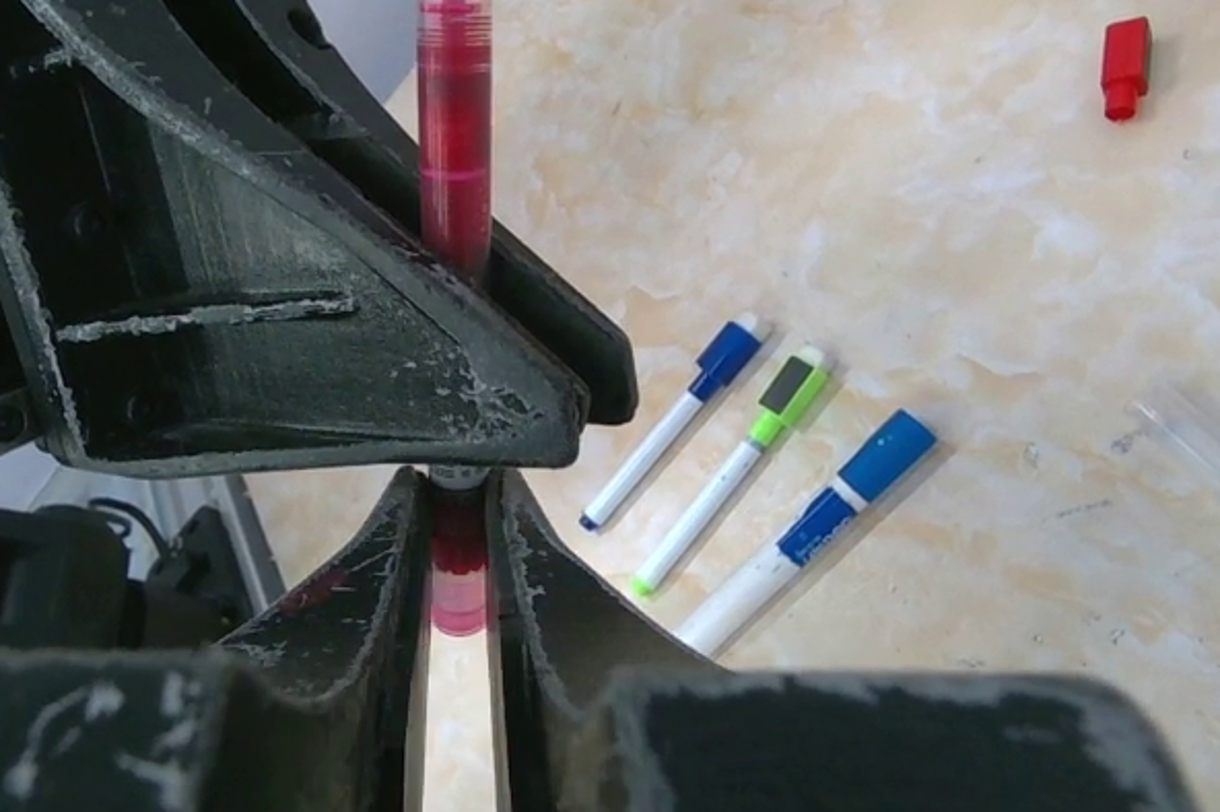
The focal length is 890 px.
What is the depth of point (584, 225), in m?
0.45
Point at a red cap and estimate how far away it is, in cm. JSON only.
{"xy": [1128, 66], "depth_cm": 29.4}
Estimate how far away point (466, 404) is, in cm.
11.9
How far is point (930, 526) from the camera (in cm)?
29.0
